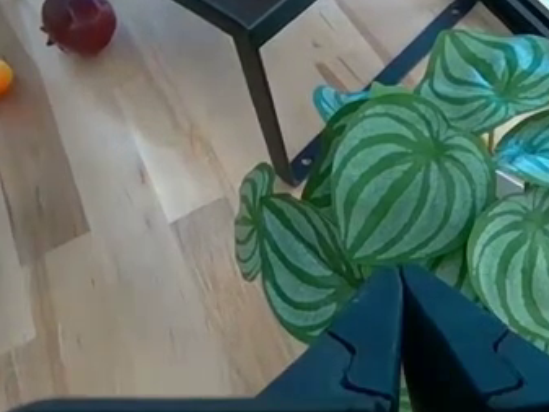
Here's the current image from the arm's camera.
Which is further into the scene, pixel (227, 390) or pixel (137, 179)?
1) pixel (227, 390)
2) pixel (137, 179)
2
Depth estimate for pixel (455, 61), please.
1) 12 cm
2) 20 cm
2
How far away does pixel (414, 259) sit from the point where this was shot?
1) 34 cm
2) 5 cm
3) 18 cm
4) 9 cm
3
